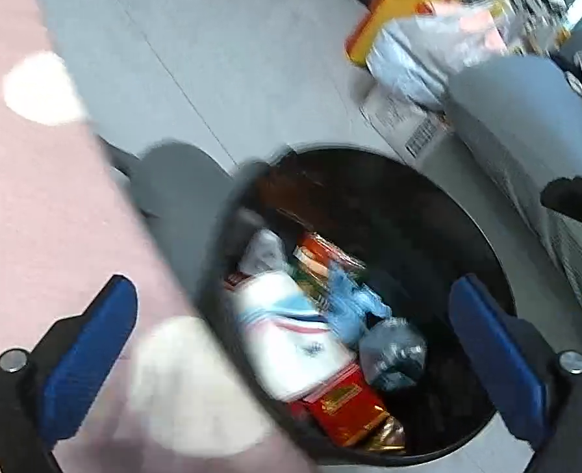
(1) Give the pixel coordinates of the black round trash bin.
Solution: [444, 206]
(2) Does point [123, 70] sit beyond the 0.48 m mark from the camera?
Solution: Yep.
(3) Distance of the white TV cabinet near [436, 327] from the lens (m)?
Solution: No white TV cabinet in view.
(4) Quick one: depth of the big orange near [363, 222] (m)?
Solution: Not in view.
